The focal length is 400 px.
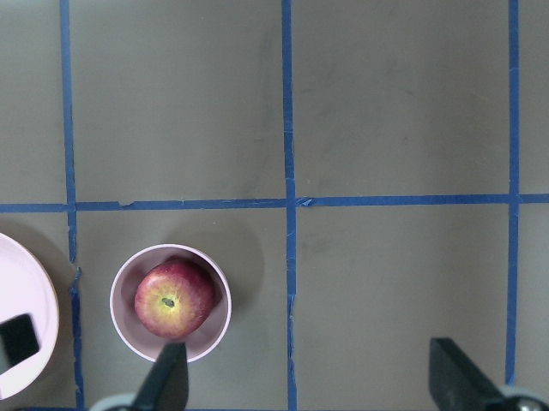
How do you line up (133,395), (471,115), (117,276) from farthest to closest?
(133,395)
(471,115)
(117,276)

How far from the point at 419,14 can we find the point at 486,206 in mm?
213

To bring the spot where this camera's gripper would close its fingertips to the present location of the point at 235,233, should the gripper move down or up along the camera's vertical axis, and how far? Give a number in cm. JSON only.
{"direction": "up", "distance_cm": 2.9}

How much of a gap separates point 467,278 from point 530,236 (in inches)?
3.09

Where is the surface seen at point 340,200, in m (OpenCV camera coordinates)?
(0.069, -0.007, 0.426)

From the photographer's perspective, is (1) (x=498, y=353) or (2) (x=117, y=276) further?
(1) (x=498, y=353)

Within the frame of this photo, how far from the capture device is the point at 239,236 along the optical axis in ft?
1.43

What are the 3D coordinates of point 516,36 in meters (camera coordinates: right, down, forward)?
(0.248, -0.176, 0.408)

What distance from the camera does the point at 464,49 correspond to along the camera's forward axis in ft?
1.35

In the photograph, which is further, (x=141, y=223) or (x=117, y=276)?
(x=141, y=223)

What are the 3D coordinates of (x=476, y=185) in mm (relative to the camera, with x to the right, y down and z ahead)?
(211, -23, 419)

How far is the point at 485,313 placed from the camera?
1.398 feet

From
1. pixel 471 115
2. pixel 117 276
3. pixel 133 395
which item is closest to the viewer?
pixel 117 276

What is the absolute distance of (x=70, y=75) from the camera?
0.43 metres

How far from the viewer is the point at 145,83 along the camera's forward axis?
16.88 inches

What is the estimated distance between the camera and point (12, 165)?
0.44 m

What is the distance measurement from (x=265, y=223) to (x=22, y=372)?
1.029ft

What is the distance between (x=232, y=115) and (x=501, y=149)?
0.936 feet

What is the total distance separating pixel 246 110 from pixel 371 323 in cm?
26.6

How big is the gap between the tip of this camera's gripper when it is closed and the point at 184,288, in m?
0.24

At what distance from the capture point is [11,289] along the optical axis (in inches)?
17.47

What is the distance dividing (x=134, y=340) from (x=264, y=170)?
0.22m

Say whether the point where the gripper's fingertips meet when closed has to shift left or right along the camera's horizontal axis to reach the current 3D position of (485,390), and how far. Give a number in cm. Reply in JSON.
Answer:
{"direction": "right", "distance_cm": 4.7}

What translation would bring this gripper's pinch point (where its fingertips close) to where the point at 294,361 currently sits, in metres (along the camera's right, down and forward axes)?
(0.009, 0.114, 0.279)

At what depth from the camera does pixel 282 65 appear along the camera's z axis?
16.56 inches

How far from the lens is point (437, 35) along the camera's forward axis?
41.1 cm
